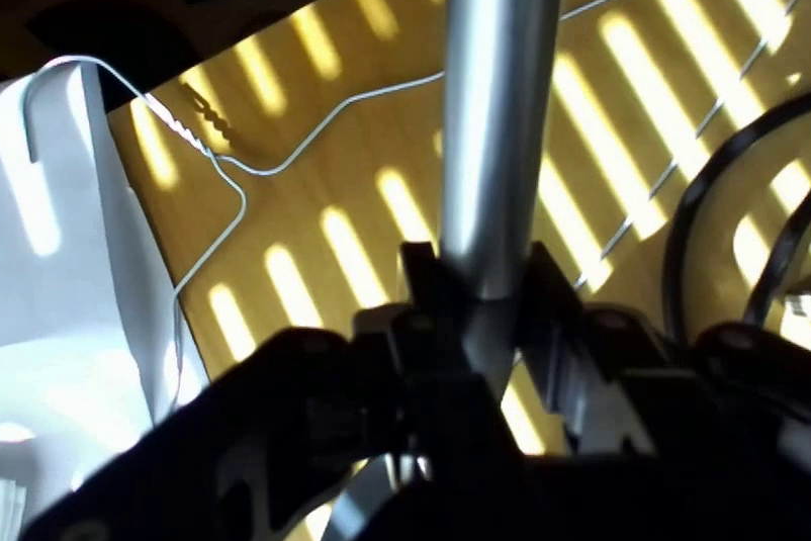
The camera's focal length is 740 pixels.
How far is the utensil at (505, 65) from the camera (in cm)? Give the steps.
True size ≈ 1.7 cm
Opposite edges: (446, 63), (552, 67)
Size in the image = √((552 - 446)² + (67 - 63)²) = 106 px
Depth = focal length · true size / size in the image = 740 · 1.7 / 106 = 11.9 cm
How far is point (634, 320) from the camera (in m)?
0.13
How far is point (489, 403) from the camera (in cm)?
9.8
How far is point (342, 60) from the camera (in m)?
0.32
